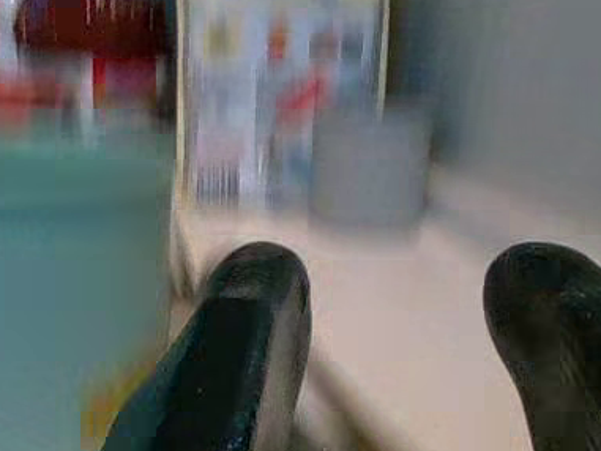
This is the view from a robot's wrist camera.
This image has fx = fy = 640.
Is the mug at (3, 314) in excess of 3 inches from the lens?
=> Yep
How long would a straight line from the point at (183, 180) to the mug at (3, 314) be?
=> Approx. 14.1 inches
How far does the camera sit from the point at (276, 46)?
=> Approx. 17.7 inches
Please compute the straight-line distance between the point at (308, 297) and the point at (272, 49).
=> Approx. 14.3 inches
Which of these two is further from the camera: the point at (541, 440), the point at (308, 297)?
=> The point at (308, 297)
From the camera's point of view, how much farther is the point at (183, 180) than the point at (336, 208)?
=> Approx. 2.7 inches
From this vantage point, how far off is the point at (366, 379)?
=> Approx. 8.9 inches
